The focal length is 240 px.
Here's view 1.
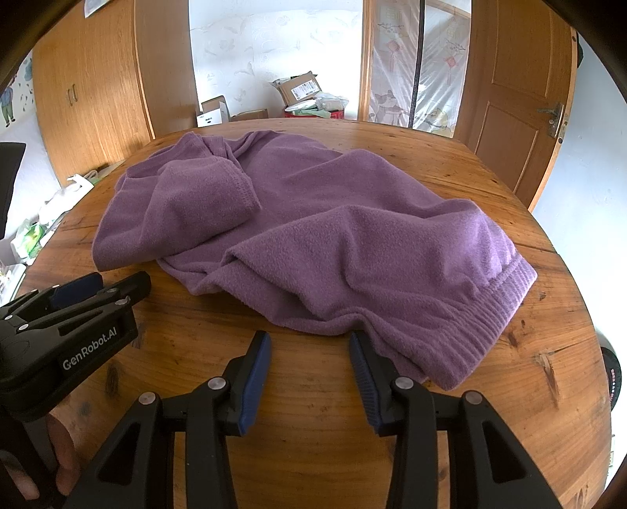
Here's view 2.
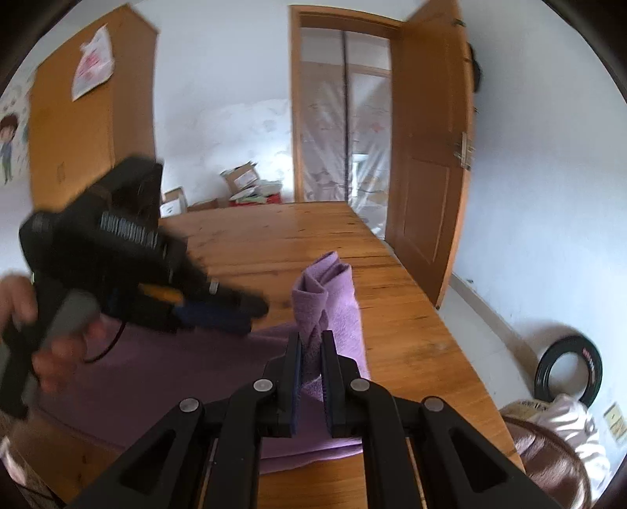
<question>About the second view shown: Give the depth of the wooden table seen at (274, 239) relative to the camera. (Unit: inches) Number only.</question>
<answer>17.3</answer>
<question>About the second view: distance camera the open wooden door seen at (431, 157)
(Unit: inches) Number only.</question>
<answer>45.1</answer>
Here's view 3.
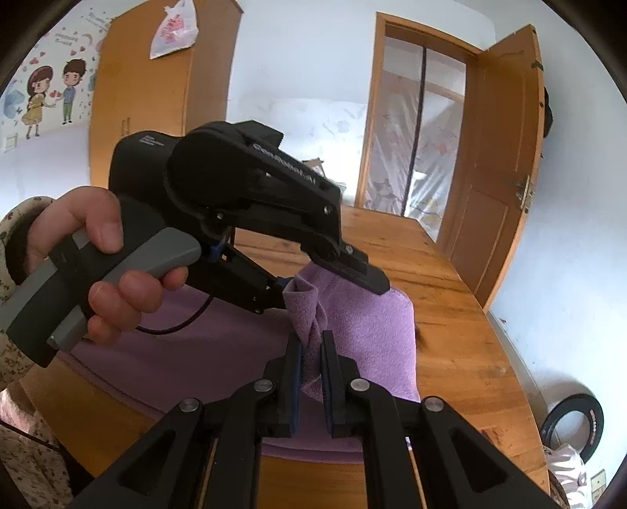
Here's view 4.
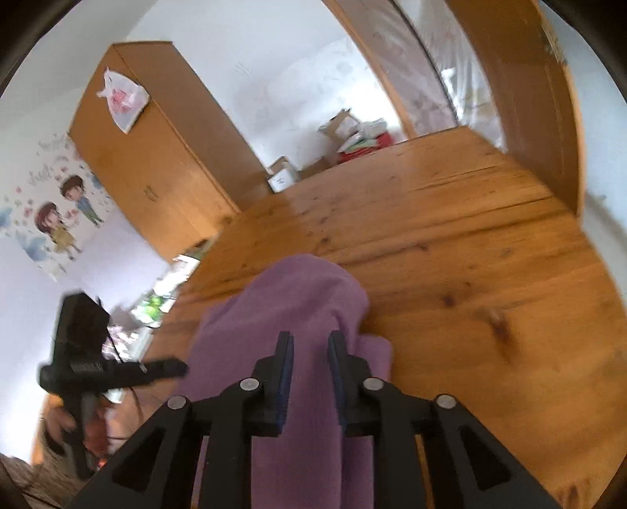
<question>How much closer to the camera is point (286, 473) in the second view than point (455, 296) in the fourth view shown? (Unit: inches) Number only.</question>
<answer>2.6</answer>
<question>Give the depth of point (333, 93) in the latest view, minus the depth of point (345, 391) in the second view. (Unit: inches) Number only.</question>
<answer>41.5</answer>
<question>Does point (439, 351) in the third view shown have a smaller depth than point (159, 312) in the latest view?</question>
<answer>yes</answer>
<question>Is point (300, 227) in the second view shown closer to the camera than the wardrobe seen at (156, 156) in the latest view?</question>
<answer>yes</answer>
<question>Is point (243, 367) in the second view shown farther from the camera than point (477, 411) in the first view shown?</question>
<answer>yes</answer>
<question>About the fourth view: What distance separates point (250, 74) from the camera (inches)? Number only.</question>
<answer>42.6</answer>
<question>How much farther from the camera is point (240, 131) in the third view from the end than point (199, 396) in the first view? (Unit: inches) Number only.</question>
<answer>48.7</answer>
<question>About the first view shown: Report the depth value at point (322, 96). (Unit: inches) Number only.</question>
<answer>37.6</answer>
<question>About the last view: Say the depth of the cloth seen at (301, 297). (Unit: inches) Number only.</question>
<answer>8.0</answer>
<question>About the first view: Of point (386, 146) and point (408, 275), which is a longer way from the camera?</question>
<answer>point (386, 146)</answer>
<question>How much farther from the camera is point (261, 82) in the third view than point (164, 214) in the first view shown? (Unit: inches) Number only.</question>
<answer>41.1</answer>
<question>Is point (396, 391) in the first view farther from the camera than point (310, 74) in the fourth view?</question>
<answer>no</answer>
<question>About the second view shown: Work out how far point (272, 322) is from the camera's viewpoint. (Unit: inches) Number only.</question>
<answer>9.6</answer>
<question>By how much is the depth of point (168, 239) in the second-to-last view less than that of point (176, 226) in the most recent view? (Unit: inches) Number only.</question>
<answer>46.6</answer>
